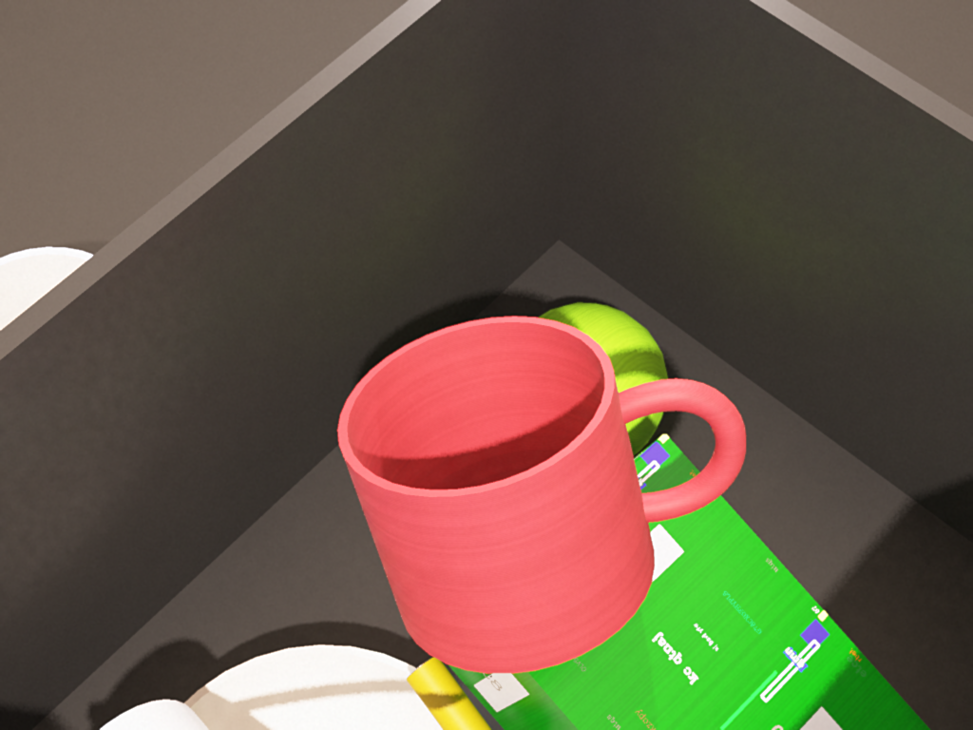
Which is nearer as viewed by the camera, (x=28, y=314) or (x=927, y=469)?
(x=28, y=314)

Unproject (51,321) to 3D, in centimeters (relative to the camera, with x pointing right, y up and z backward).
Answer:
(-13.1, 1.3, -50.2)

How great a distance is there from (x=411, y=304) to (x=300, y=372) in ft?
0.215

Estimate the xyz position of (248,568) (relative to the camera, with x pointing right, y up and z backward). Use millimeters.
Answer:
(-99, -85, -694)

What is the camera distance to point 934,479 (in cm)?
68.4

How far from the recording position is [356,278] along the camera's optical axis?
640 mm

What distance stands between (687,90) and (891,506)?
206 mm

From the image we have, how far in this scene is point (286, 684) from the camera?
63.7cm

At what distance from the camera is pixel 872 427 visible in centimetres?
69.1

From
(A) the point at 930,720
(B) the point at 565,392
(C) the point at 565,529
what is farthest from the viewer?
(A) the point at 930,720

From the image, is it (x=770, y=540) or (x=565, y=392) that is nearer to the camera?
(x=565, y=392)

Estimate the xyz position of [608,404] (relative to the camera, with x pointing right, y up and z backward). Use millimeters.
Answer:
(37, -12, -502)

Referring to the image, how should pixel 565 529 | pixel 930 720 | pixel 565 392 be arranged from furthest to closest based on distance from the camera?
pixel 930 720 → pixel 565 392 → pixel 565 529

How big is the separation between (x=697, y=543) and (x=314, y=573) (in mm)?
180

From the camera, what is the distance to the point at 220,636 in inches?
26.72

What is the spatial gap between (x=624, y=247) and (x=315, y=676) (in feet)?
0.772

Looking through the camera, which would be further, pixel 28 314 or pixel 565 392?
pixel 565 392

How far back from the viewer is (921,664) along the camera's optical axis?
2.196 feet

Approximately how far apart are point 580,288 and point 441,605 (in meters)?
0.274

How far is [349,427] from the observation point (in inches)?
20.70

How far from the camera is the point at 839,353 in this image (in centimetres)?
67.0

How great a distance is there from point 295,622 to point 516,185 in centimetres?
20.4

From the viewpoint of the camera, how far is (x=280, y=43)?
0.844 metres
